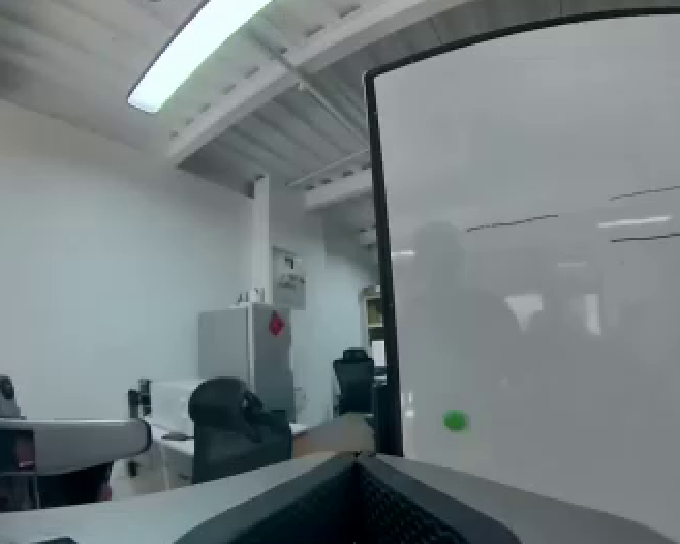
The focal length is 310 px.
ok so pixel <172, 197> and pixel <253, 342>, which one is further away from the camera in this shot pixel <172, 197>
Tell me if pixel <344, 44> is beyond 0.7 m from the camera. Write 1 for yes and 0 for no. 1
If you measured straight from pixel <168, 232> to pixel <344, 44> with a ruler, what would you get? 1.96 m
